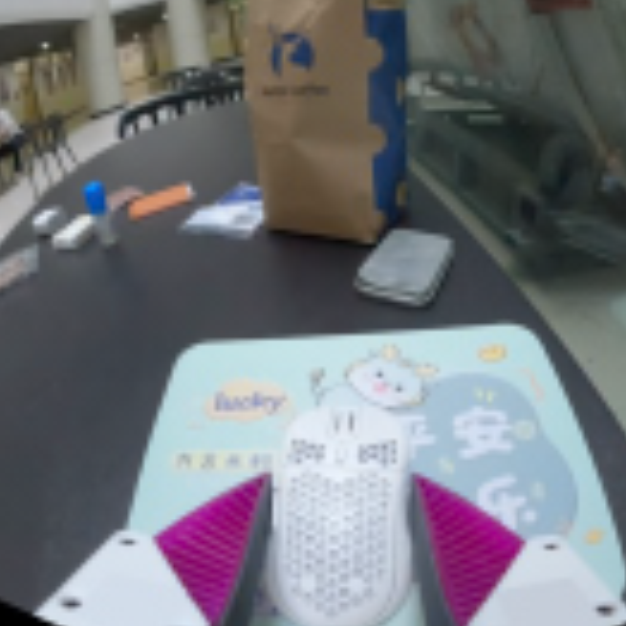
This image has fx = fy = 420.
From the viewpoint of this photo, pixel (322, 594) is 5.7 inches away.
A straight line from pixel (327, 2) to pixel (480, 155) would be 70.0 inches long.
The distance from the camera to pixel (327, 2) is 10.4 inches.
Looking through the camera, pixel (551, 222) is about 55.1 inches away.
In this image, the depth of pixel (580, 518) is roughly 6.5 inches.
